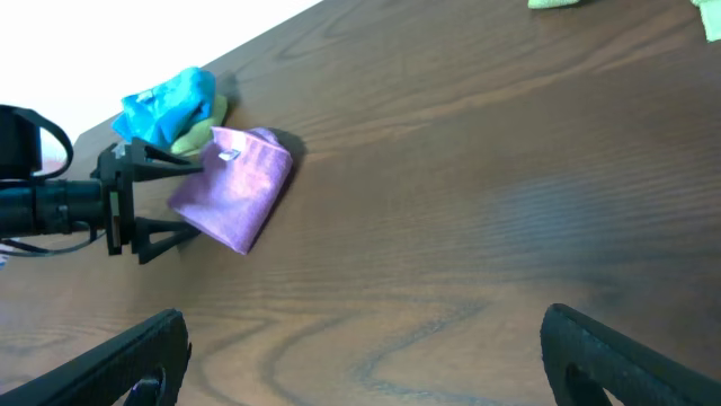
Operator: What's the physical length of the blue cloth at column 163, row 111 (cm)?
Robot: 16.1 cm
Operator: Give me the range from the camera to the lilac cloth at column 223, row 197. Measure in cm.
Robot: 42.4 cm
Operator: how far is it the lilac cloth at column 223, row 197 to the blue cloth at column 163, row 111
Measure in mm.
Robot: 226 mm
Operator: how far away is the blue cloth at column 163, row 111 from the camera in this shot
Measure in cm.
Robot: 54.8 cm
